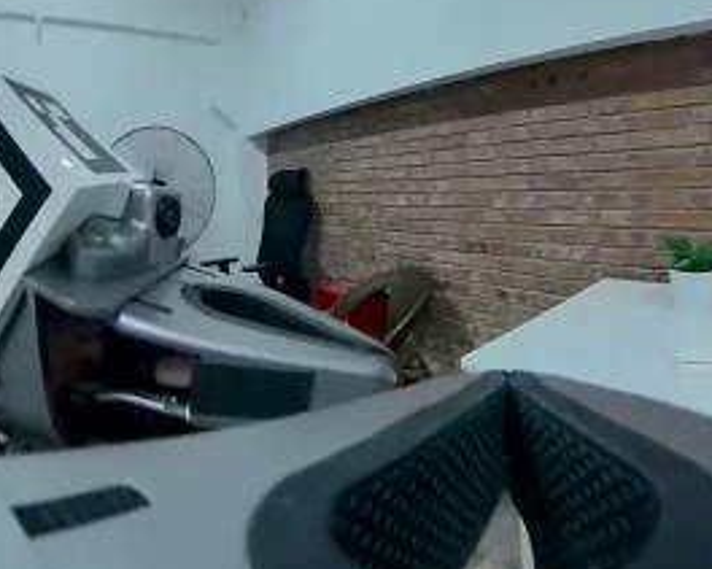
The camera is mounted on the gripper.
sensor-to-spot at <645, 330> distance:
64.6 cm
nearer to lens (the spot at <222, 335> / the spot at <346, 192>):
The spot at <222, 335>
the spot at <613, 187> vs the spot at <683, 1> closest:
The spot at <683, 1>
the spot at <562, 351> depth estimate:
64.8 cm
camera range to the spot at <443, 41>:
131.0 cm
